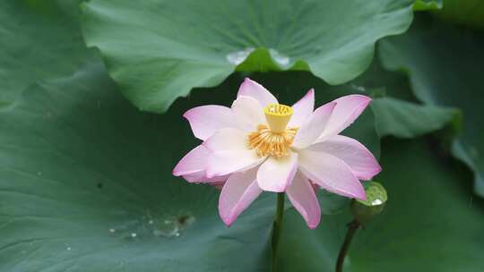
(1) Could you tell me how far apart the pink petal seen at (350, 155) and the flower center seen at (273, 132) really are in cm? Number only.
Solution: 7.6
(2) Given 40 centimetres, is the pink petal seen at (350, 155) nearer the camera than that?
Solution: Nope.
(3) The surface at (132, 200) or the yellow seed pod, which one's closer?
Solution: yellow seed pod
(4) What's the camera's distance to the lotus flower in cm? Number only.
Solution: 87.0
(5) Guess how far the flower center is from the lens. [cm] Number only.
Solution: 88.6
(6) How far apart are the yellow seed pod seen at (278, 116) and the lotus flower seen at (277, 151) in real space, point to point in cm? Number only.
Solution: 3.3
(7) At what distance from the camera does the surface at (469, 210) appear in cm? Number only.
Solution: 130.6
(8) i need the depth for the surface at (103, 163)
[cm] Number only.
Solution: 116.5
